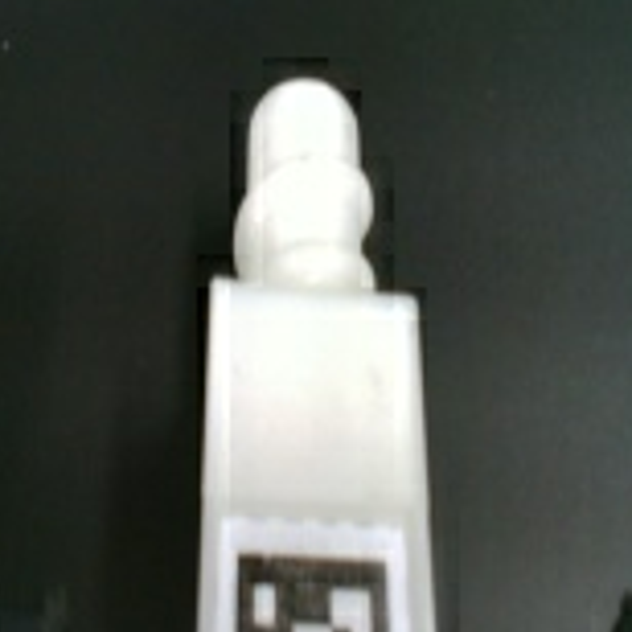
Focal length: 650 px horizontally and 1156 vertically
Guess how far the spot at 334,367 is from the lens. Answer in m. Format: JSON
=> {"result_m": 0.086}
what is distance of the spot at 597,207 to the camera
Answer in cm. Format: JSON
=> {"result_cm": 14.4}
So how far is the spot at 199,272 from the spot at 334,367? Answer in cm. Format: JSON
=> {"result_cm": 5.0}
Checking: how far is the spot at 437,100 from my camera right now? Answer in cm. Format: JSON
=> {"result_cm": 14.6}
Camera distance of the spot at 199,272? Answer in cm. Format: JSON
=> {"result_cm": 12.8}
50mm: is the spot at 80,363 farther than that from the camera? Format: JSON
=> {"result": true}
